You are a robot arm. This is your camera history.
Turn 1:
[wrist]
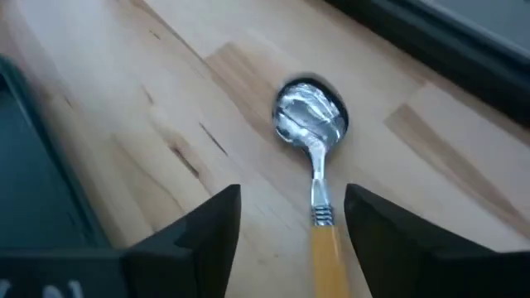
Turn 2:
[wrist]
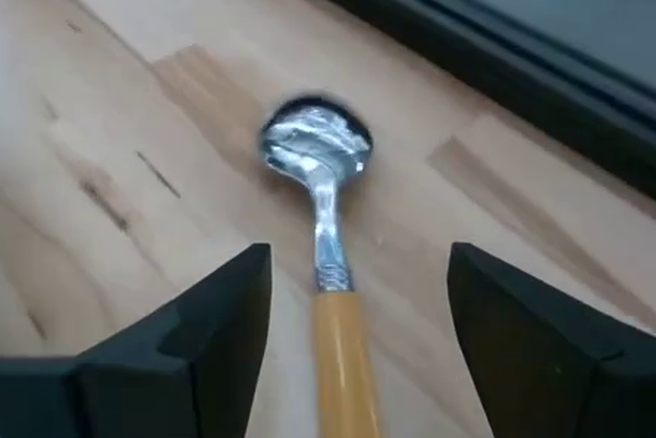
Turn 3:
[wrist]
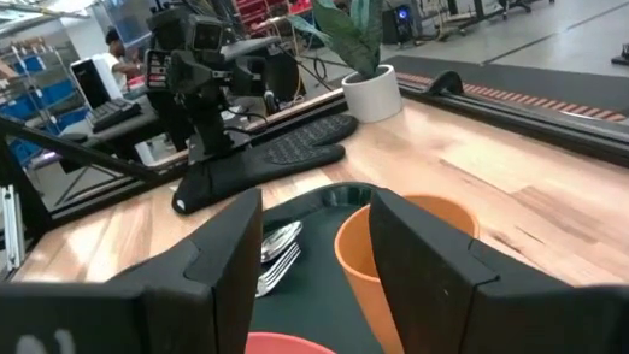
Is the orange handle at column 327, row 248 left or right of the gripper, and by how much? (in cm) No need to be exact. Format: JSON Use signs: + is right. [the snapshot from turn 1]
{"right_cm": 2}
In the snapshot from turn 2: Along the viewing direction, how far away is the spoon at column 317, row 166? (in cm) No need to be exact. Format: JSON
{"estimate_cm": 18}
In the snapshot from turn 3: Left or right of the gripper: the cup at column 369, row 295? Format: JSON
{"estimate": "right"}
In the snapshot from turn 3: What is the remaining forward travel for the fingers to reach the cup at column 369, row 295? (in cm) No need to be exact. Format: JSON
{"estimate_cm": 8}
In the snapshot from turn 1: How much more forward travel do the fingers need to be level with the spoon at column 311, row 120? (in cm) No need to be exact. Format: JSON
{"estimate_cm": 6}
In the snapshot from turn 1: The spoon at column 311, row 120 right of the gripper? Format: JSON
{"estimate": true}
